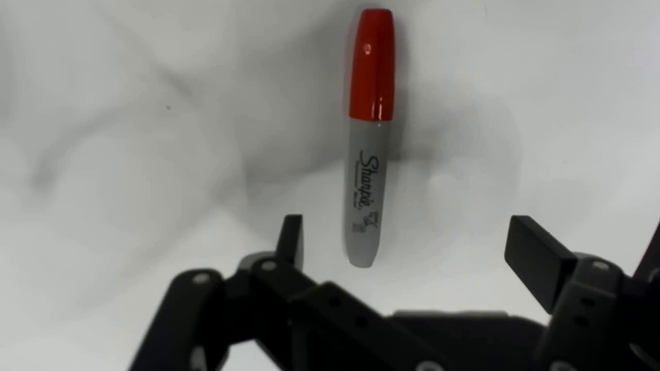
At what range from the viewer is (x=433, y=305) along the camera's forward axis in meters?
0.250

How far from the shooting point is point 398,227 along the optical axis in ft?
0.747

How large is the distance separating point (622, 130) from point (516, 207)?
73 mm

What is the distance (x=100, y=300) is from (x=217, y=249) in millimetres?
77

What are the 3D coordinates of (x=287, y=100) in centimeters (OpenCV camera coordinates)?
(-2.3, -4.5, 19.5)

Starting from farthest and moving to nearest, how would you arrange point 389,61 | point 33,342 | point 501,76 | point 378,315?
1. point 33,342
2. point 501,76
3. point 389,61
4. point 378,315

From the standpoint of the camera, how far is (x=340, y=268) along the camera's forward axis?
0.767ft

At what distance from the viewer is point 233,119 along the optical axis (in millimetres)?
196

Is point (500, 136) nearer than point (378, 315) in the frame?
No

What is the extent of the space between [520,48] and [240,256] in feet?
0.631

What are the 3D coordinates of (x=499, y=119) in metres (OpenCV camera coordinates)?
(0.093, -0.038, 0.210)

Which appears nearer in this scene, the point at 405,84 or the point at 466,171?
the point at 405,84

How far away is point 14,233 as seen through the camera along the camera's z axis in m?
0.205

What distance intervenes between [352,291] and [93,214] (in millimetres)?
156

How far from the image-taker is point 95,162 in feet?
0.645

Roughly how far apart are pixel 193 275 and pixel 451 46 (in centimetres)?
16.5

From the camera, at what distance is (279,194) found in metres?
0.213

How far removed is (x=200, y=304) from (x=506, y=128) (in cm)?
18.6

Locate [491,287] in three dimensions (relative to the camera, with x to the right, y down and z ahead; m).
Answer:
(0.104, 0.066, 0.250)

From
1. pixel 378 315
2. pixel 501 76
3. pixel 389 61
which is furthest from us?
pixel 501 76

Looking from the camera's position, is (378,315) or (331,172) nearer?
(378,315)

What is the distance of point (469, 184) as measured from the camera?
8.75 inches

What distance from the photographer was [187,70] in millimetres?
186
